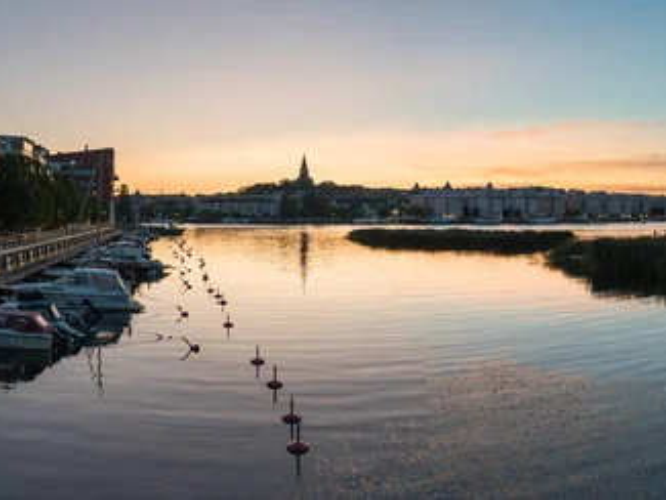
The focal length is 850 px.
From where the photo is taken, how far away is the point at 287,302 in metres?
50.4

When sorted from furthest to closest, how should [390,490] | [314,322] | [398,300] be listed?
[398,300] → [314,322] → [390,490]

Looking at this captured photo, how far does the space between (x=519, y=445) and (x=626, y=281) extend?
44.4 meters

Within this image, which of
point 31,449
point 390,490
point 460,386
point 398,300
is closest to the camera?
point 390,490

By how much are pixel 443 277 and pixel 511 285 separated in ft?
30.9

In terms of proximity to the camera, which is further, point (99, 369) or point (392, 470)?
point (99, 369)

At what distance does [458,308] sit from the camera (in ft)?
154

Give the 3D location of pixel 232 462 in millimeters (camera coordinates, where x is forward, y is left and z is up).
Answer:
(18622, 2162, -4587)

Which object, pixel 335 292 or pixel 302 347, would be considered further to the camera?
pixel 335 292

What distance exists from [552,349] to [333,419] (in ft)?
44.2

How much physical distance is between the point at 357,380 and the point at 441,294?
28850 mm

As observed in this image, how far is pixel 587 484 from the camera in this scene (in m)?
17.0

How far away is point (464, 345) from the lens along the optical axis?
112ft

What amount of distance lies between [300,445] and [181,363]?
488 inches

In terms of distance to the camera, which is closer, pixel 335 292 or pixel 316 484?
pixel 316 484

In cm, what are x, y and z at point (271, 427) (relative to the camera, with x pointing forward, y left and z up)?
(2137, 152, -441)

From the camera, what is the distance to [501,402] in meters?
23.7

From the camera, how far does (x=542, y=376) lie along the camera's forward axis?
1079 inches

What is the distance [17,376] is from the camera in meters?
28.9

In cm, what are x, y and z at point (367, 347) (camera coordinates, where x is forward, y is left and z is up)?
(3347, -138, -382)

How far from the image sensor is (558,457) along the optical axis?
61.2ft

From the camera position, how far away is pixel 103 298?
44100mm

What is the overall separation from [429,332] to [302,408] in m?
15.2
